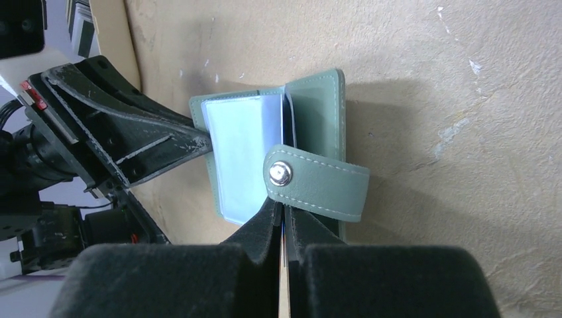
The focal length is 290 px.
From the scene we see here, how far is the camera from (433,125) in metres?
0.123

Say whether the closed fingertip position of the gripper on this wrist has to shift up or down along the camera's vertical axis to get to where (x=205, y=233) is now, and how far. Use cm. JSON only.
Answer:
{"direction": "down", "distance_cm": 5.8}

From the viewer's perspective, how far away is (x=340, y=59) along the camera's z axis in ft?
0.501

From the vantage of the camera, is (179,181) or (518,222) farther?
(179,181)

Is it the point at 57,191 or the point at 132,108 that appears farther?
the point at 57,191

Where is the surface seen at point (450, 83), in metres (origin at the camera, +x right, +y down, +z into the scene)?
(0.067, -0.033, 0.116)

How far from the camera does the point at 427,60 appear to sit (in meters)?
0.121

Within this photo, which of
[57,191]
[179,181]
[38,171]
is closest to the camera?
[38,171]

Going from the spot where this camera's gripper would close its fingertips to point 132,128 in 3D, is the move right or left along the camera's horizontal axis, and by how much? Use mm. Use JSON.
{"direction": "left", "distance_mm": 112}

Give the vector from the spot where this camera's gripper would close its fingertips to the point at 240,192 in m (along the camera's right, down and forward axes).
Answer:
(-0.032, 0.006, 0.061)

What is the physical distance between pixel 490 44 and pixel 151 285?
0.130 metres

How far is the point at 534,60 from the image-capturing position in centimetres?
9.7

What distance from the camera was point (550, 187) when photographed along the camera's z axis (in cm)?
9.8

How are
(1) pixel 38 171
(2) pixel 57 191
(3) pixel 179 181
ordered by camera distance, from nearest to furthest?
(1) pixel 38 171, (3) pixel 179 181, (2) pixel 57 191

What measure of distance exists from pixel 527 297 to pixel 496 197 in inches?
1.52

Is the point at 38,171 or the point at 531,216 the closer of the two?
the point at 531,216

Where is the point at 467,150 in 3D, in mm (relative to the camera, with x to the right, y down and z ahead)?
(73, -5, 115)

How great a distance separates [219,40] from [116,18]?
0.220m

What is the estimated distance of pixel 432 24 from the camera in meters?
0.118

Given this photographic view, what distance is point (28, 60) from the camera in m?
0.211

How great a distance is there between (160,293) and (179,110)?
0.303 m

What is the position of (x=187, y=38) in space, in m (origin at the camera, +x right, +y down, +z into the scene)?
(-0.094, -0.120, 0.272)

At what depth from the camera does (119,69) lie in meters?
0.356

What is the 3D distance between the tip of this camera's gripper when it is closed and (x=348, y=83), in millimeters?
67

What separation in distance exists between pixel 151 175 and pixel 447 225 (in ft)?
0.677

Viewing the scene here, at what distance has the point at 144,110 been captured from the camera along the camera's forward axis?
0.215 meters

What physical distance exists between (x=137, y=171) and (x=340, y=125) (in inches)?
6.83
